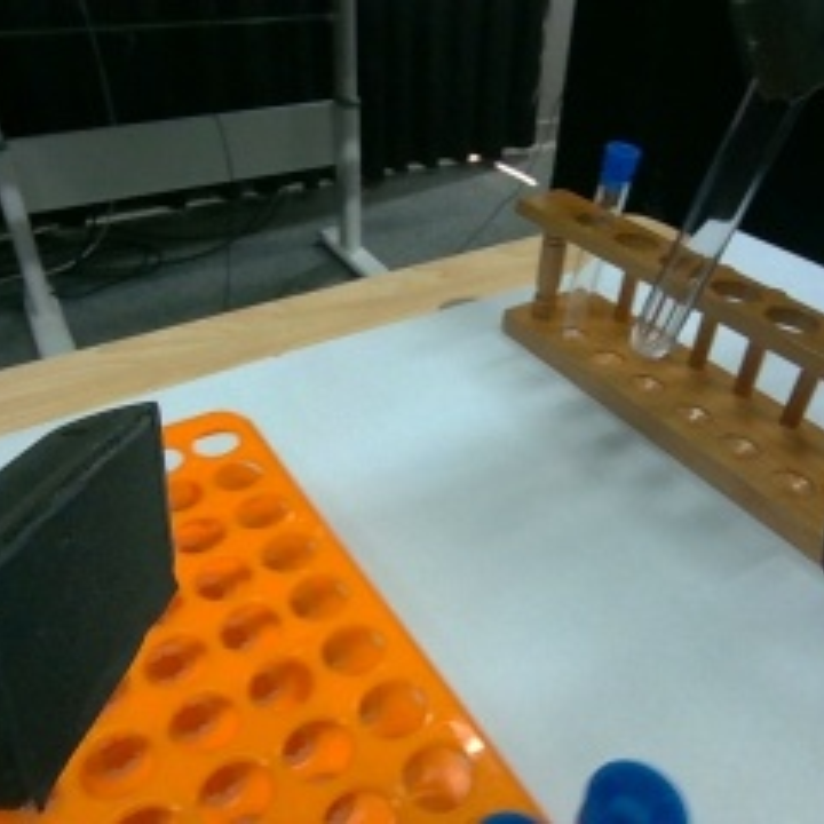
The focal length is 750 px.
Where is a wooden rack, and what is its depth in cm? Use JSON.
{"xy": [729, 430], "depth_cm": 36.7}
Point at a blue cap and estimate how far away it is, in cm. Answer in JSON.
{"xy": [623, 156], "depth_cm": 36.2}
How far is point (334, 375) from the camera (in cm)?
41.8
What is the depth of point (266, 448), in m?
0.29
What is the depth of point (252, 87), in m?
2.01
